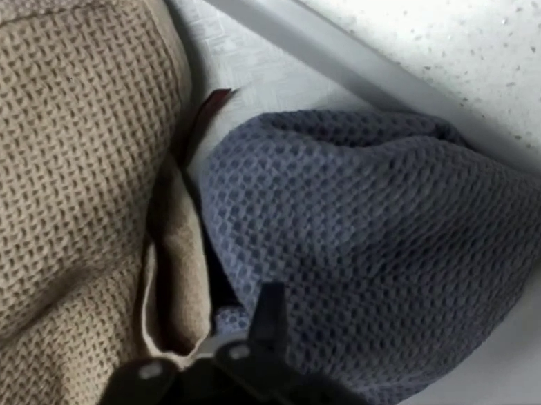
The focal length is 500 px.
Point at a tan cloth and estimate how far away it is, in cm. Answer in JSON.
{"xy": [19, 173], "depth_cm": 19.6}
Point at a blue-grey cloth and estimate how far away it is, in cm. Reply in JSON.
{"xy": [365, 206], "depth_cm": 18.0}
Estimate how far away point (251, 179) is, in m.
0.181
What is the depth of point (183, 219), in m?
0.235
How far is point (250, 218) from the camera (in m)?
0.184
